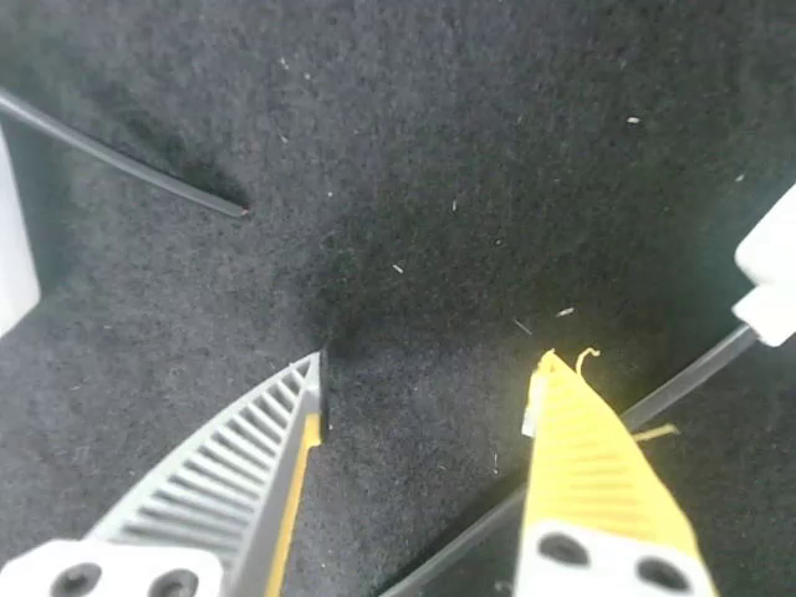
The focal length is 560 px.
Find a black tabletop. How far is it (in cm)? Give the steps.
Position in the image: (412, 137)
Edges: (42, 298), (738, 298)
Size in the image = 738 - 42 = 696 px
True size: about 15.2 cm
Distance from the camera = focal length * true size / size in the image = 560 * 15.2 / 696 = 12.2 cm
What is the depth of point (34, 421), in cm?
13.1
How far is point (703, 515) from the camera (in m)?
0.148
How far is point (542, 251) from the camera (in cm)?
12.2
